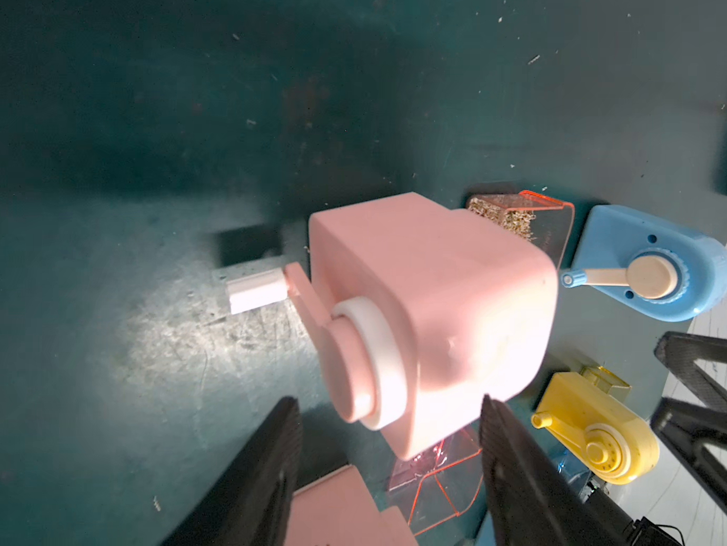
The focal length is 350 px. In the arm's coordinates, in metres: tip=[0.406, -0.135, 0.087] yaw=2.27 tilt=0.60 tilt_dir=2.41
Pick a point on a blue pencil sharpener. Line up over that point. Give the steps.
Blue pencil sharpener: at (654, 263)
Going straight down, the gripper lands at: (392, 423)
Offset right in the image ≈ 0.208 m
Offset up in the image ≈ -0.025 m (measured in the arm's xy plane; from this camera angle, the point appears above the landing spot)
Image right, in the arm's axes = (cos(yaw), sin(yaw)) = (cos(2.27), sin(2.27)) = (-0.644, 0.765)
Image up, in the arm's axes = (-sin(yaw), cos(yaw)) = (-0.765, -0.644)
Move = offset right × image right + offset up × image up = 0.208 × (-0.644, 0.765) + (-0.025) × (-0.765, -0.644) = (-0.115, 0.175) m
Target = tip + move = (0.406, -0.135) + (-0.115, 0.175) = (0.291, 0.040) m
Length of the move = √((-0.115)² + 0.175²) = 0.209 m
Lined up already (within 0.02 m)? 0.209 ≥ 0.02, so no
